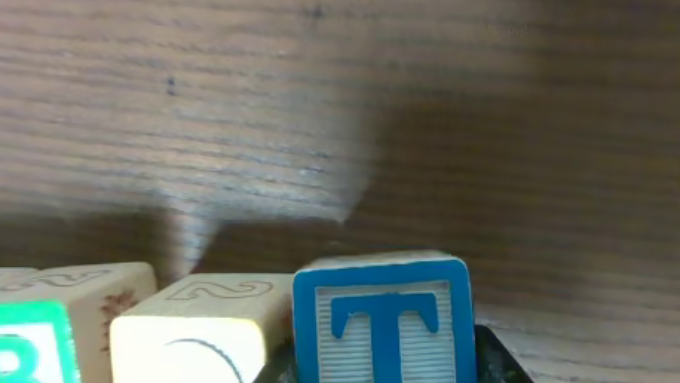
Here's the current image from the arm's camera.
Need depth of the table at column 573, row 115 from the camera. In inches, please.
Approximately 4.0 inches.
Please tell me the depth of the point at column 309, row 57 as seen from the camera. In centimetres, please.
Approximately 11.1 centimetres.
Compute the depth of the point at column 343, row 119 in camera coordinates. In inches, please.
Approximately 4.4 inches.
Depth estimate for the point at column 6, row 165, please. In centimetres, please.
Approximately 12.7 centimetres.
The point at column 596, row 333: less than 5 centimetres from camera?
No.
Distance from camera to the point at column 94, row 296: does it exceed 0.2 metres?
No.
